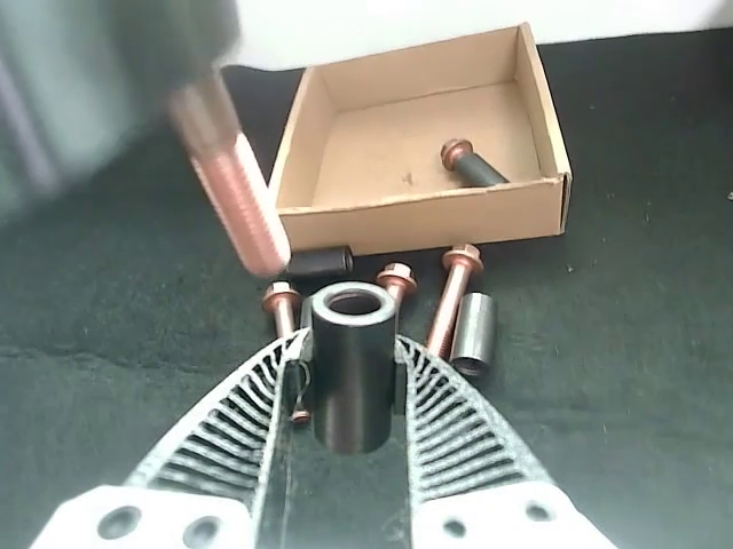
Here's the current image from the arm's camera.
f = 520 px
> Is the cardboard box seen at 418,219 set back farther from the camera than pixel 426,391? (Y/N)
Y
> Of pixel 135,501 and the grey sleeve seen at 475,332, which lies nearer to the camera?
pixel 135,501
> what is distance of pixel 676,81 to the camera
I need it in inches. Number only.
13.3
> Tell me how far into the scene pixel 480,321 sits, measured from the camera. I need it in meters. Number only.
0.243
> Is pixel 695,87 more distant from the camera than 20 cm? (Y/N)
Y
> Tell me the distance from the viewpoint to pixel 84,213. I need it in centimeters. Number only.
41.5
